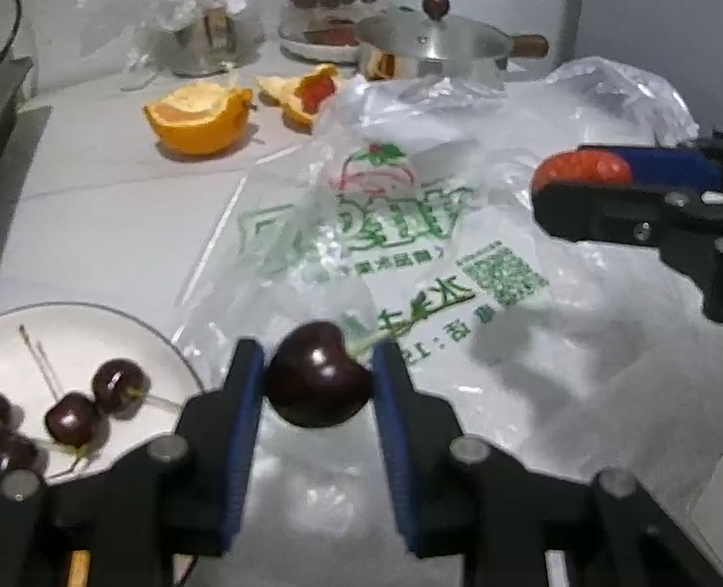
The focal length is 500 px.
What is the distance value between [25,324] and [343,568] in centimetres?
19.9

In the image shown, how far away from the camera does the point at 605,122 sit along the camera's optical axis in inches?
11.44

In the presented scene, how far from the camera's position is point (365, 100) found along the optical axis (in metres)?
0.264

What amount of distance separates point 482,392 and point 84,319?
0.207m

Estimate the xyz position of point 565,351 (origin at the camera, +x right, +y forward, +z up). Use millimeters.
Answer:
(115, 261, -35)

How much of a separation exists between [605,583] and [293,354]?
0.086 metres

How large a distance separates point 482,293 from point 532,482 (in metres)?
0.225

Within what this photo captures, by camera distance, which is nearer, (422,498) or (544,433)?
(422,498)

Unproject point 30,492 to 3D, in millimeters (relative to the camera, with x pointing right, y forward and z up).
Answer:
(-52, 62, -35)

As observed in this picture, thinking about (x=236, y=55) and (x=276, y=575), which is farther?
(x=236, y=55)

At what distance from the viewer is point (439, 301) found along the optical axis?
287 mm

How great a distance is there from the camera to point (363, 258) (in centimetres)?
31.2

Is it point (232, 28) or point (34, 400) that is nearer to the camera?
point (34, 400)

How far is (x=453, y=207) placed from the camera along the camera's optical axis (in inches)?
13.50

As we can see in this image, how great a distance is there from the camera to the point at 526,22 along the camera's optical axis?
81.5 centimetres

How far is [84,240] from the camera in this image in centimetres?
31.4

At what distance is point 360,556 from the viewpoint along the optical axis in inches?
7.17

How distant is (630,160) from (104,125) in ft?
1.578

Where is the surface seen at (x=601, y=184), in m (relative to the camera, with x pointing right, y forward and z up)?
(0.073, 0.133, 0.030)

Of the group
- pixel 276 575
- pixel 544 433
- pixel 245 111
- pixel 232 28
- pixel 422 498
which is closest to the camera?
pixel 422 498

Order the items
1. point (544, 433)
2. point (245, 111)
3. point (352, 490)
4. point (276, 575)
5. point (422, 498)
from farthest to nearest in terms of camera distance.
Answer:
point (245, 111) > point (544, 433) > point (352, 490) > point (276, 575) > point (422, 498)

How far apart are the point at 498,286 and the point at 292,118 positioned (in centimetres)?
26.6

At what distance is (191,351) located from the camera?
227mm
